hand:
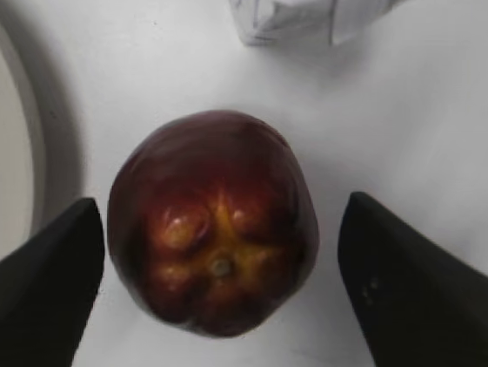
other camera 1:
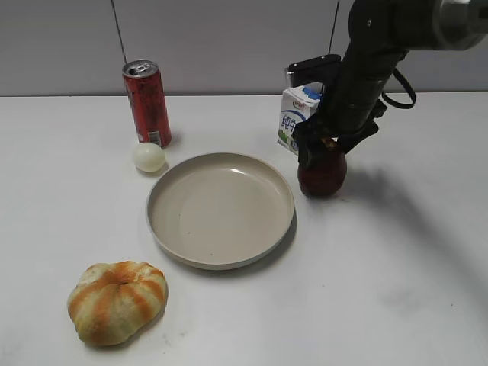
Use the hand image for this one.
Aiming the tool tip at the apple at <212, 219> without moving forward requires 0.003 m to the left and 0.021 m up.
